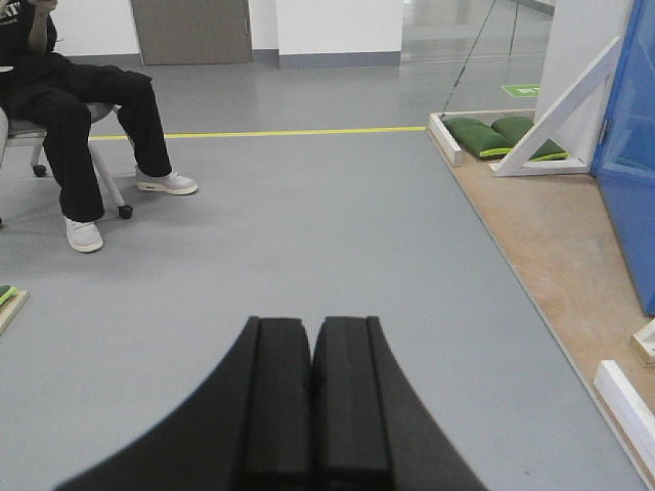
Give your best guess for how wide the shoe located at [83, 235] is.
In reality, the shoe located at [83, 235] is 11.0 centimetres wide.
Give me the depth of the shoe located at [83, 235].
The shoe located at [83, 235] lies at roughly 182.9 centimetres from the camera.
